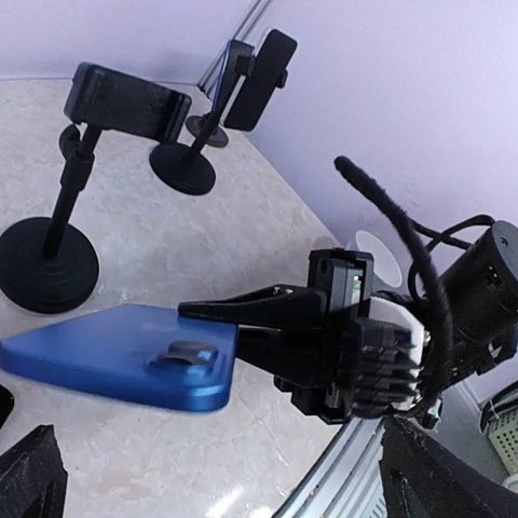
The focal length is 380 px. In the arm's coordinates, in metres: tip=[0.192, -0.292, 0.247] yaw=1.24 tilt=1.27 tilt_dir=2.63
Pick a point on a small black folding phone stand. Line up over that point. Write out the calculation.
Small black folding phone stand: pixel (46, 269)
Spot straight below the gripper: (66, 505)
Gap right in the picture: about -0.066 m
Gap up in the picture: about 0.204 m
Picture right, in the arm's axes = (cos(yaw), sin(yaw)) = (cos(1.24), sin(1.24)) = (0.325, 0.946)
Picture up, in the arm's axes = (-sin(yaw), cos(yaw)) = (-0.946, 0.325)
Move = gap right * picture right + gap up * picture up = -0.066 * (0.325, 0.946) + 0.204 * (-0.946, 0.325) = (-0.214, 0.004) m
Goal = tip + move = (0.192, -0.292) + (-0.214, 0.004) = (-0.022, -0.288) m
Length of the move = sqrt((-0.214)^2 + 0.004^2) = 0.214 m
Lined up before the move (within 0.02 m)? 0.214 >= 0.02, so no
